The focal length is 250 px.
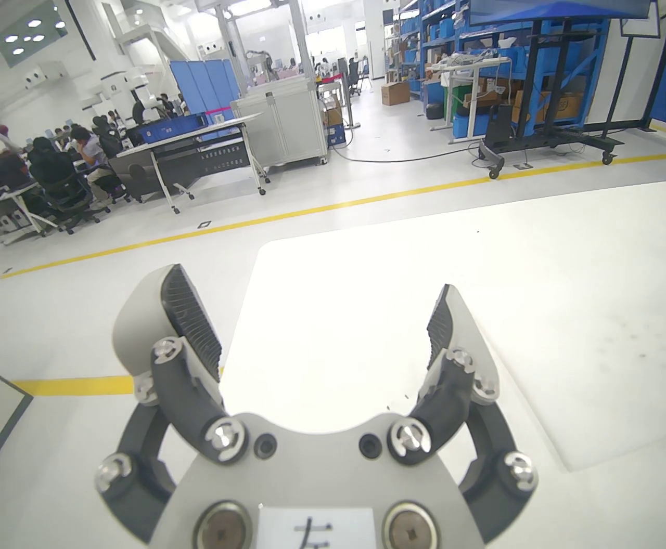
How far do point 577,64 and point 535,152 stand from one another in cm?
88.3

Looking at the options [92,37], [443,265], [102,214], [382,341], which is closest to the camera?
[382,341]

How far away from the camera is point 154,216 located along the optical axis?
260.2cm

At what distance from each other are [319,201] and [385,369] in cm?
201.4

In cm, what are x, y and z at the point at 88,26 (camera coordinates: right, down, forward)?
(-477.5, -504.9, 426.8)

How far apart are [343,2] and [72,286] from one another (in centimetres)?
719.2

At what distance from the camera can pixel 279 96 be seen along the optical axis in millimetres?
2485

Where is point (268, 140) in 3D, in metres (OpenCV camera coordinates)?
(-0.600, -1.474, 2.684)

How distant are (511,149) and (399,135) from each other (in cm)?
156.7

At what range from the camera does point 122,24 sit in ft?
15.55

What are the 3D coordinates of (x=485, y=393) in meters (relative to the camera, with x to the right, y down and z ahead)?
(0.054, 0.040, 0.081)

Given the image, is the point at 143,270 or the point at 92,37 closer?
the point at 143,270

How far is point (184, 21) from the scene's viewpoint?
513.6 centimetres

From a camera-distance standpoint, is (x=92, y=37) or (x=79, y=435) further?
(x=92, y=37)

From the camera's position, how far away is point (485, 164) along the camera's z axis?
6.975 feet

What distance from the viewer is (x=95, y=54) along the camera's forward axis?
4.55 metres

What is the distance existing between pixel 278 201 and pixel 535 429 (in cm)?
230.2

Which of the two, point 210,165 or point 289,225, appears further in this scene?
point 210,165

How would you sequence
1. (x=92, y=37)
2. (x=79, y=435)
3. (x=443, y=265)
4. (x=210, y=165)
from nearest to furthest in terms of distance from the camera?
(x=443, y=265) → (x=79, y=435) → (x=210, y=165) → (x=92, y=37)

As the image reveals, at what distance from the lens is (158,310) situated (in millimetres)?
85

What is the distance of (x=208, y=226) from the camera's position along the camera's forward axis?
2.16m

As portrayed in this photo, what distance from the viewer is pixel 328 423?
0.854 feet

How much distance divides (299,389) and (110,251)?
2720 mm
